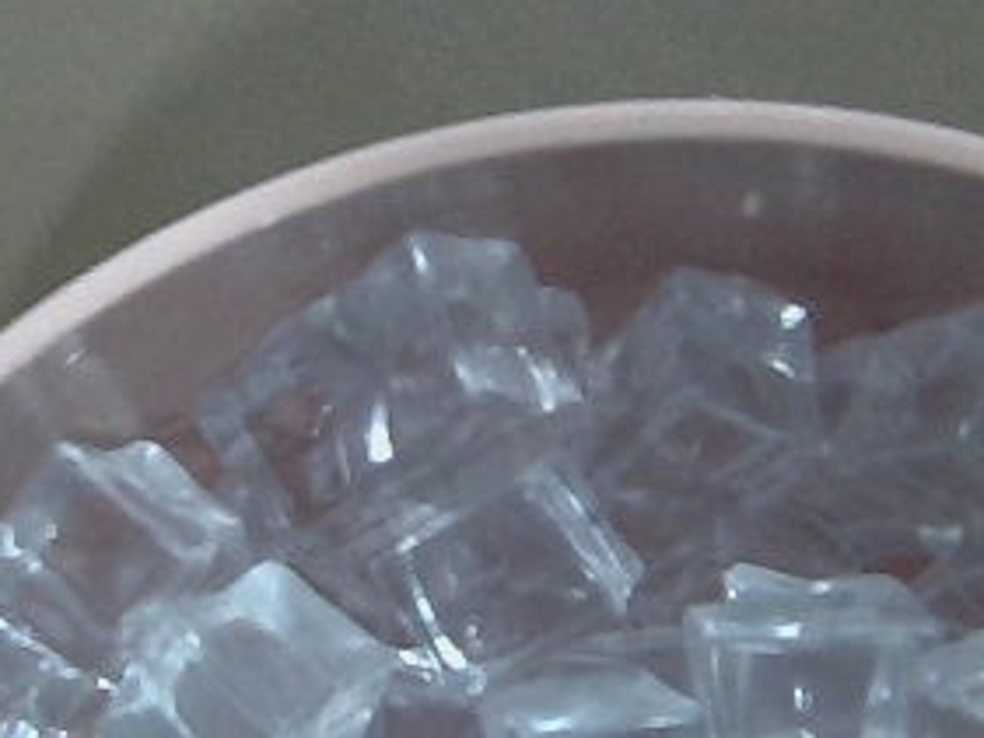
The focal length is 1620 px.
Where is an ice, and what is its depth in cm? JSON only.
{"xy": [117, 529], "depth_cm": 18.8}
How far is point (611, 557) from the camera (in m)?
0.19
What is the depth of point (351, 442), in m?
0.18
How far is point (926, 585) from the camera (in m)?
0.19
